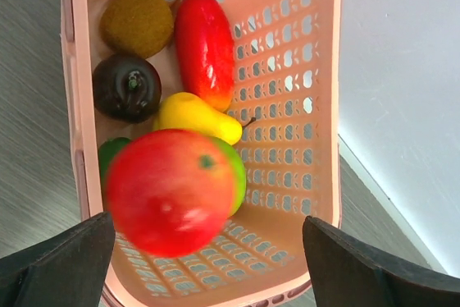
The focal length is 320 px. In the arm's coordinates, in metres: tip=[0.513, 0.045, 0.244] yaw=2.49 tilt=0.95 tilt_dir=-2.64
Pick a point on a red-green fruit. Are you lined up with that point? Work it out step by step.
Red-green fruit: at (171, 191)
Going straight down, the gripper lands at: (166, 208)
Error right in the picture ~ 0.004 m
Error up in the picture ~ 0.010 m
Picture right, in the arm's axes = (cos(yaw), sin(yaw)) = (cos(2.49), sin(2.49)) = (-0.795, 0.606)
Picture up, in the arm's axes = (-sin(yaw), cos(yaw)) = (-0.606, -0.795)
Move = error right * picture right + error up * picture up = 0.004 * (-0.795, 0.606) + 0.010 * (-0.606, -0.795) = (-0.009, -0.006) m
Goal = tip + move = (0.513, 0.045) + (-0.009, -0.006) = (0.504, 0.039) m
Distance to move = sqrt((-0.009)**2 + (-0.006)**2) = 0.011 m
Lined up (within 0.02 m)? 0.011 < 0.02, so yes
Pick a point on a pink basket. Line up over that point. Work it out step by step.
Pink basket: at (75, 109)
Going straight down, the gripper lands at: (166, 208)
Error right in the picture ~ -0.050 m
Error up in the picture ~ 0.055 m
Picture right, in the arm's axes = (cos(yaw), sin(yaw)) = (cos(2.49), sin(2.49)) = (-0.795, 0.606)
Picture up, in the arm's axes = (-sin(yaw), cos(yaw)) = (-0.606, -0.795)
Move = error right * picture right + error up * picture up = -0.050 * (-0.795, 0.606) + 0.055 * (-0.606, -0.795) = (0.006, -0.074) m
Goal = tip + move = (0.513, 0.045) + (0.006, -0.074) = (0.519, -0.029) m
Distance to move = sqrt(0.006**2 + (-0.074)**2) = 0.074 m
Already lined up (within 0.02 m)? 0.074 >= 0.02, so no
